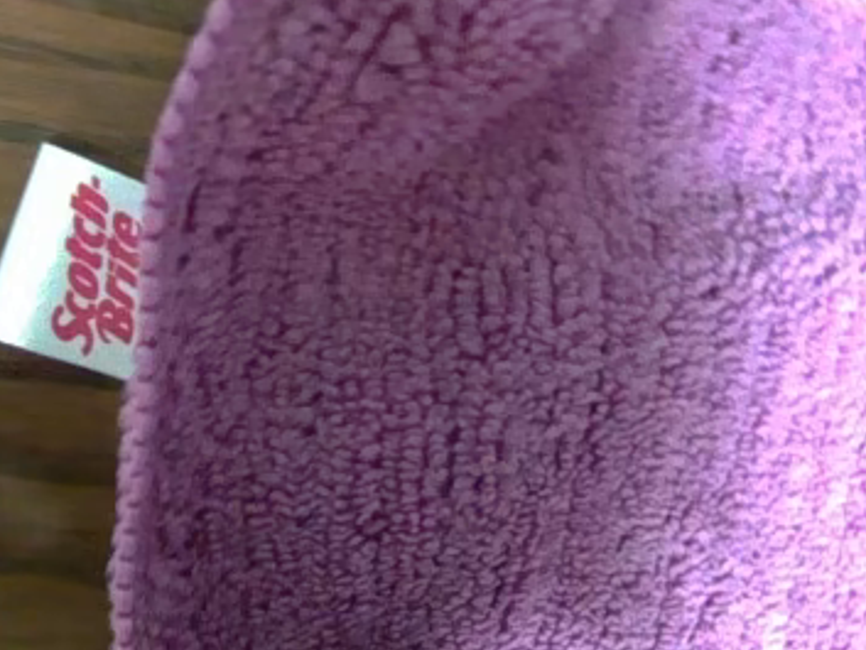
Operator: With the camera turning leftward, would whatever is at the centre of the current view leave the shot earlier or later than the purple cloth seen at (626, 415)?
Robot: later
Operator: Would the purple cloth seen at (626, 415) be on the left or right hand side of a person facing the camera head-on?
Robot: left
